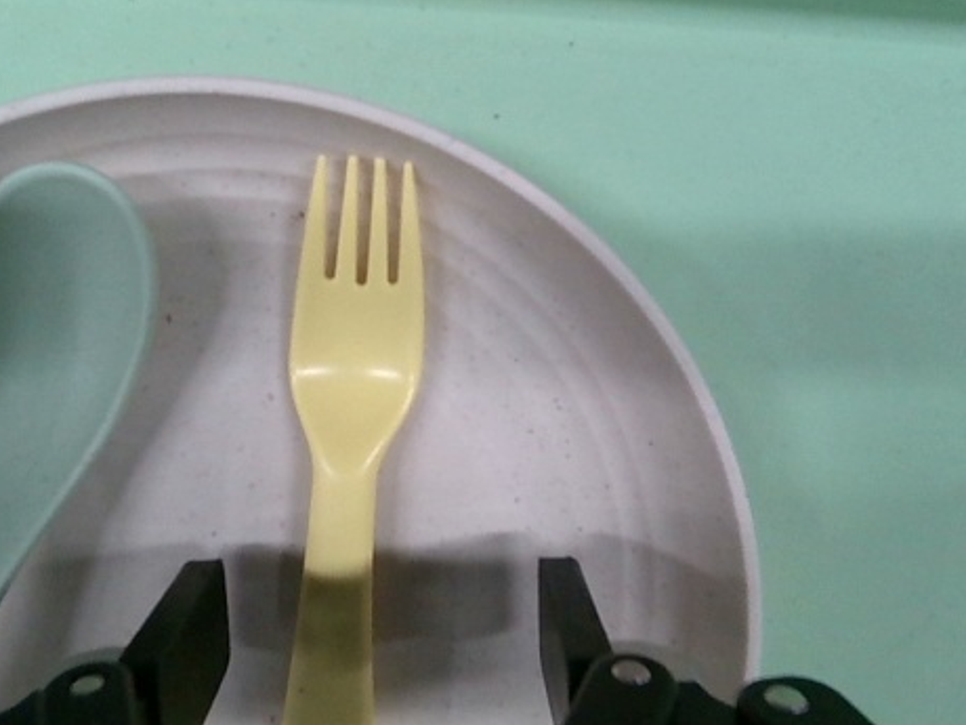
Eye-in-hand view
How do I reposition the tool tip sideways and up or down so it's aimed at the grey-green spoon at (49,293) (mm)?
64 mm to the left and 61 mm up.
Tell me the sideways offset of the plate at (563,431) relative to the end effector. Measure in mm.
38 mm to the right.
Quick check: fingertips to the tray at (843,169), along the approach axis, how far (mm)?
21 mm.
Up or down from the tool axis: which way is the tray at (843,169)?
Up.
